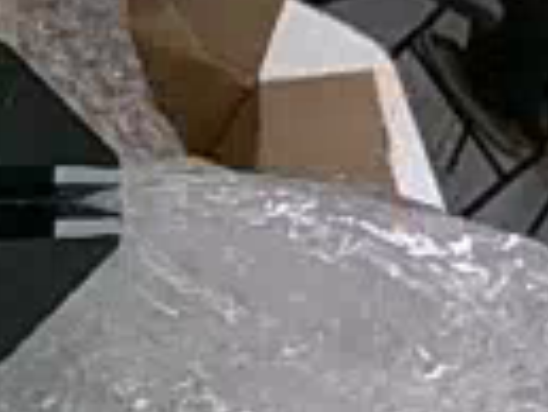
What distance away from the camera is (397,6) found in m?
3.397

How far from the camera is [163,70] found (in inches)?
22.86

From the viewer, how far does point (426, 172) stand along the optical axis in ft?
3.030

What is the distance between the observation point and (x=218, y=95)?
59.3 cm

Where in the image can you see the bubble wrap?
(363,409)
